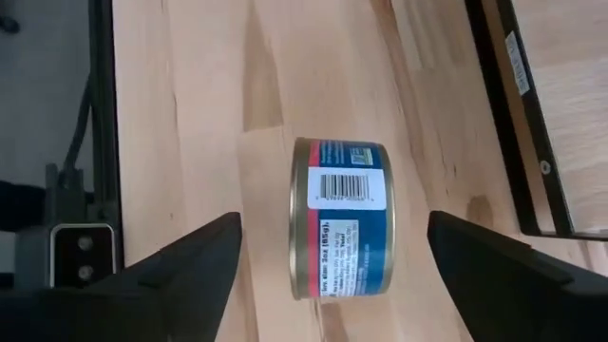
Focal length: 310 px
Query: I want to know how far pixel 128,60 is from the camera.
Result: 25.2 cm
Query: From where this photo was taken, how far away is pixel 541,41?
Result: 16.5 cm
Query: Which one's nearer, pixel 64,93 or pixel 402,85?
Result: Pixel 402,85
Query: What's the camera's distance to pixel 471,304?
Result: 8.3 cm
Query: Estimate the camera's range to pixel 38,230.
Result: 17.7 cm
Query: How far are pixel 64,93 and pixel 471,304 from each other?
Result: 31.5 cm
